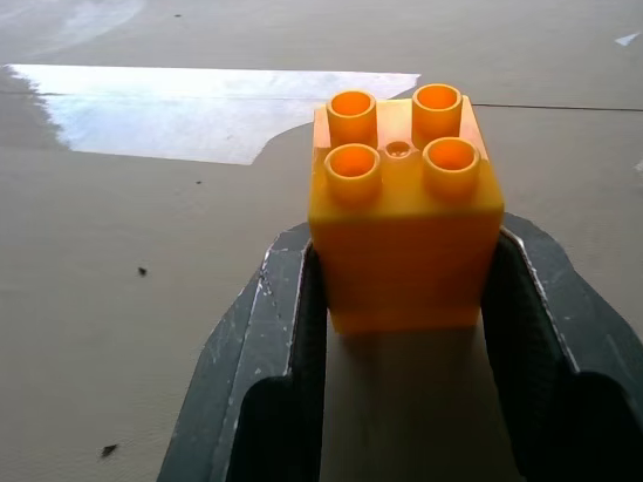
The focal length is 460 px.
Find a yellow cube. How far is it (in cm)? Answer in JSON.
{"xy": [403, 221], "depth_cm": 7.4}
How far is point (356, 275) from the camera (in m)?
0.08
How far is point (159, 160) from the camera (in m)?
0.17
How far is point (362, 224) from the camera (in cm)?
7.4
